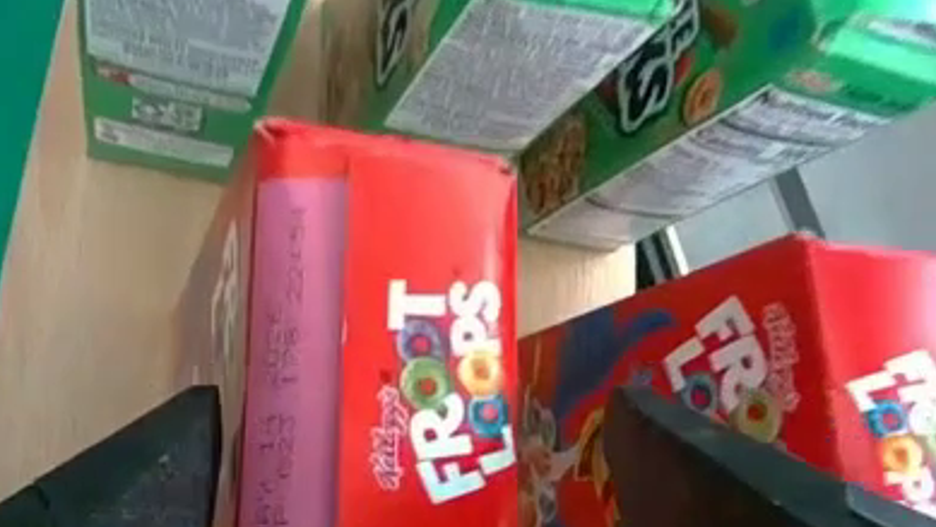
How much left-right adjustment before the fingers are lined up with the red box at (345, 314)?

0.5 inches left, approximately.

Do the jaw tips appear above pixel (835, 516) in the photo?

Yes.

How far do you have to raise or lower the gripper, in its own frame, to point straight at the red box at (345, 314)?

0.7 inches up in the wrist view.

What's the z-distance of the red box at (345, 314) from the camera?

Somewhere near 4.0 inches.

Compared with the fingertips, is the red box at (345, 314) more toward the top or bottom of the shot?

The red box at (345, 314) is nearer the top of the shot than the fingertips.

